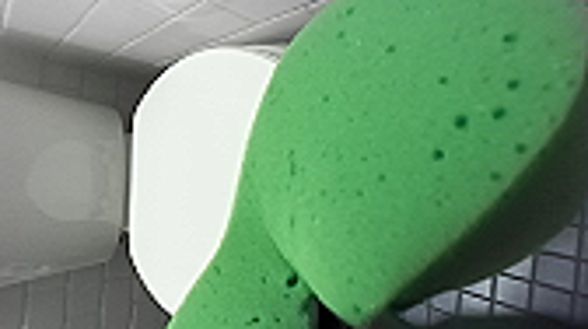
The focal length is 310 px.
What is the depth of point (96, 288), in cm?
78.5
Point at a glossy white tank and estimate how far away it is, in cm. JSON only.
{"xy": [61, 141], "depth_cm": 55.2}
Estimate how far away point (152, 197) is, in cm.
54.3
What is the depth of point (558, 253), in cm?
48.2
